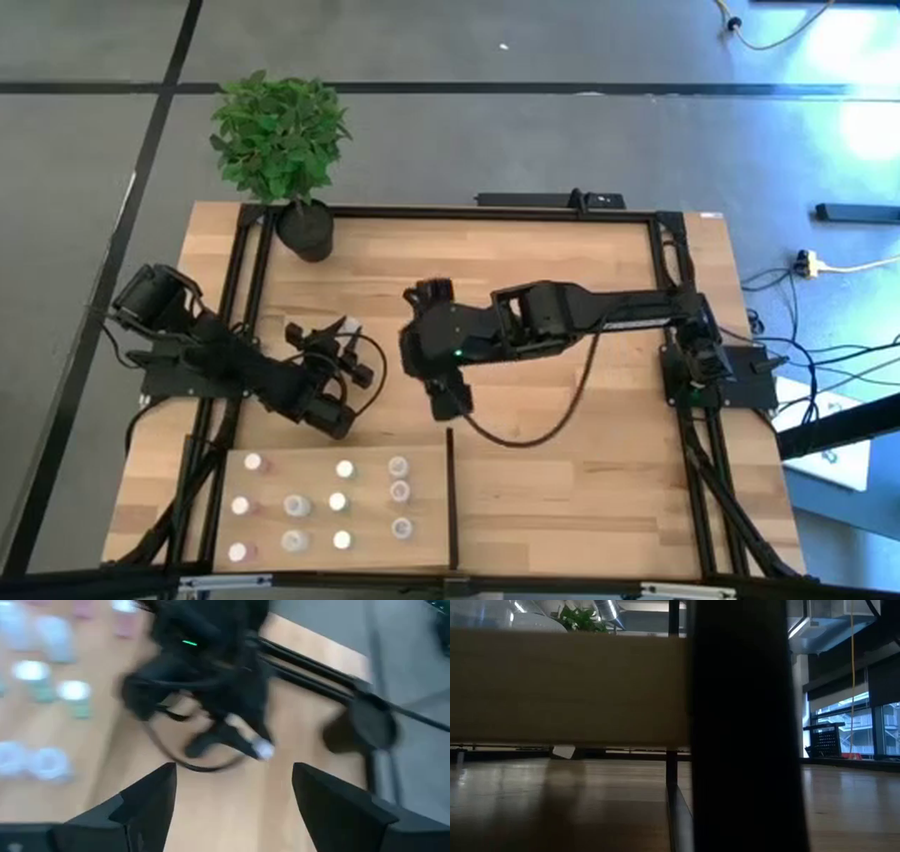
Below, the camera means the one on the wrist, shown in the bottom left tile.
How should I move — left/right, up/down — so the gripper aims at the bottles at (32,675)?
22.0 cm to the left, 2.3 cm up
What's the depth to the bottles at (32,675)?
roughly 27.8 cm
